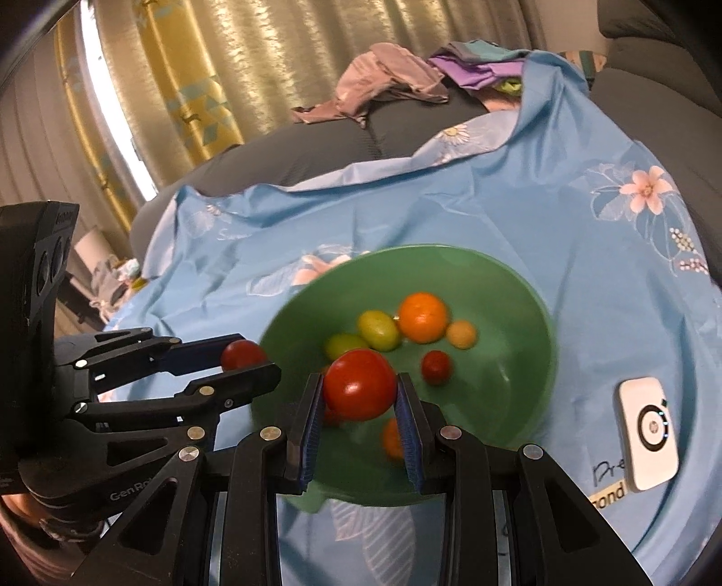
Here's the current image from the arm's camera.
Input: How far is point (x=192, y=192) from point (x=251, y=253) in cm? Tell me briefly.
Output: Just about 26.3 cm.
Input: Estimate depth: point (x=290, y=81). (in cm) Tell me briefly.
Output: Roughly 73.4 cm.
Input: Which is at less depth: point (x=192, y=192) or point (x=559, y=183)? Tell me briefly.
Output: Point (x=559, y=183), I think.
